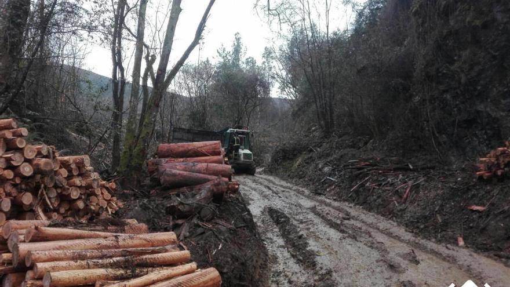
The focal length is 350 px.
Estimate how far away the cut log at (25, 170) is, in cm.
530.9
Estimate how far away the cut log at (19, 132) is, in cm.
534.4
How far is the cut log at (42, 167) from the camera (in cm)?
548.4
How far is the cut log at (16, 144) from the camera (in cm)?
526.6
